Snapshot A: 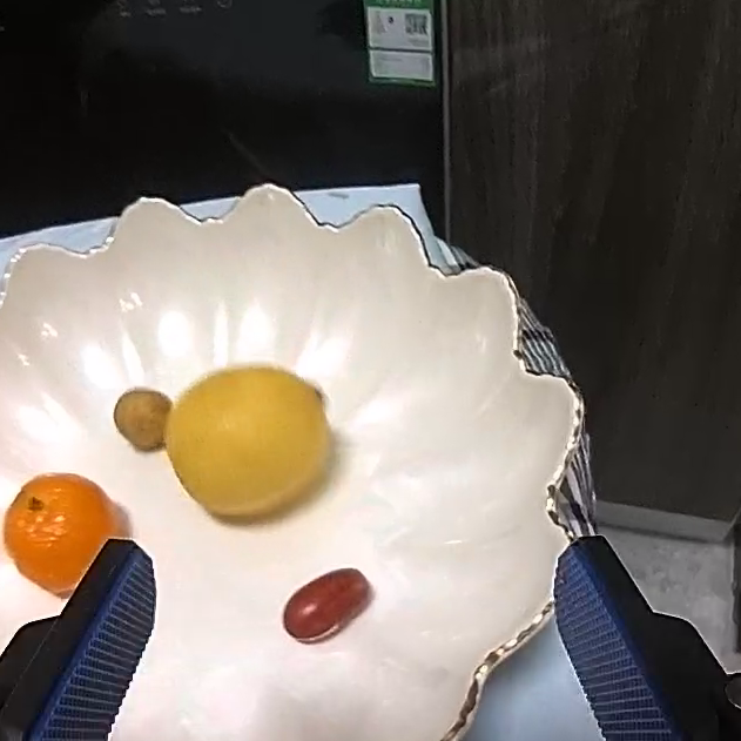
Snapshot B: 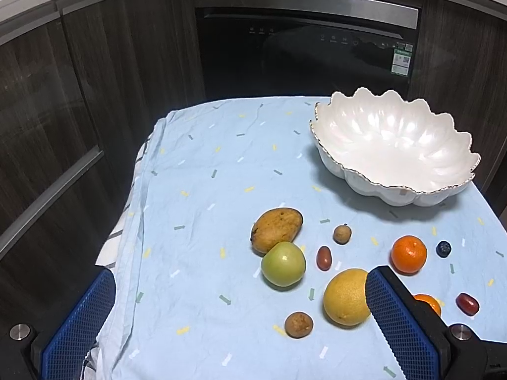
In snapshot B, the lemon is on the right.
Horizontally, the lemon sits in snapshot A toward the left.
